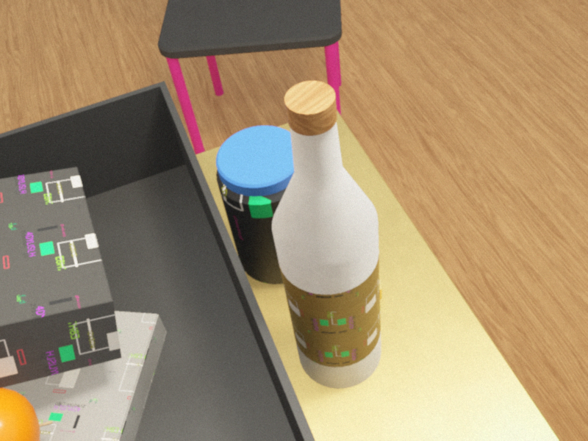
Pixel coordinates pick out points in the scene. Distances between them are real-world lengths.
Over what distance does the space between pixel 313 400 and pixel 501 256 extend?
3.897 feet

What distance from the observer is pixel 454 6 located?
2371 mm

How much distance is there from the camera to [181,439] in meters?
0.589

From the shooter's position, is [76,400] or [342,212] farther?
[76,400]

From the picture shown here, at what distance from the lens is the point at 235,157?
1.965ft

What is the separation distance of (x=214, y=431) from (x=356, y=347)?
0.483 feet

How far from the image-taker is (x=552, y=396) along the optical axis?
1.439 m

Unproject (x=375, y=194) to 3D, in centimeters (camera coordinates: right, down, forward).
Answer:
(9.0, -2.9, 74.9)

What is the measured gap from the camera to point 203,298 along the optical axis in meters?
0.681

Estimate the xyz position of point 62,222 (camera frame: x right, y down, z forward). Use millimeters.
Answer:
(-205, 2, 606)

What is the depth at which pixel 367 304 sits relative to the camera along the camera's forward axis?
52.3cm

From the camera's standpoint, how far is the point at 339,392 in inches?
23.79

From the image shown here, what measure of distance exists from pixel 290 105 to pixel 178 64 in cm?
131.7

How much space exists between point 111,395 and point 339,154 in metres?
0.308

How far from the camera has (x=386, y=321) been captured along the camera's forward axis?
645 mm

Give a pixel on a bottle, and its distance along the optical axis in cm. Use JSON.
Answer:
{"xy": [328, 248], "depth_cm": 45.9}

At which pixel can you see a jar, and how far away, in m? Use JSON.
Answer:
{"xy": [255, 194], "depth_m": 0.582}

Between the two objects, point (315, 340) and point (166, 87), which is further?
point (166, 87)
